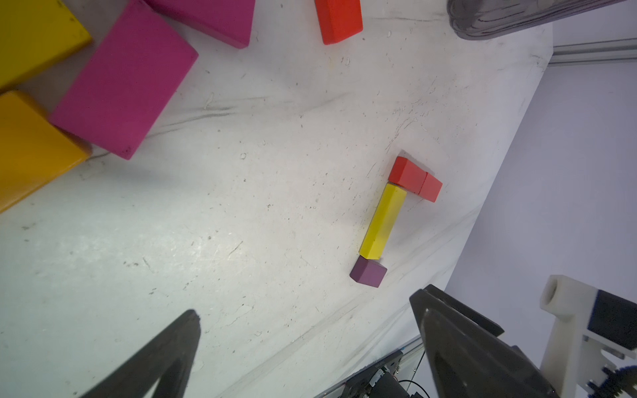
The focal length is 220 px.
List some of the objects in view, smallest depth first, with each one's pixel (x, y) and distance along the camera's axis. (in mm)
- magenta block: [114, 101], 97 mm
- red block: [404, 173], 260 mm
- yellow block: [393, 197], 264 mm
- magenta block: [371, 273], 287 mm
- red block: [430, 190], 313 mm

